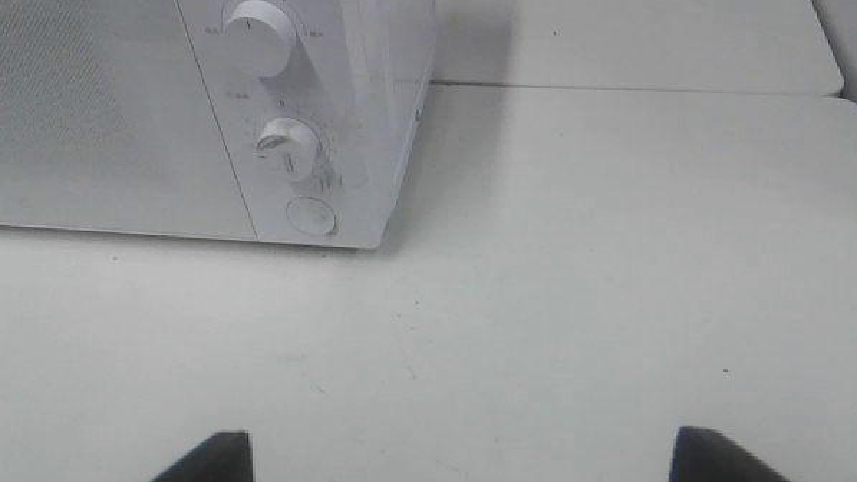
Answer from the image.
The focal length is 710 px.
If the gripper visits the round button at (310, 215) and then comes home, is the homeward part of the trip rightward as seen from the wrist camera?
yes
To protect a centred gripper from the microwave at (208, 108), on which side should a bumper pad go, left or right?
left
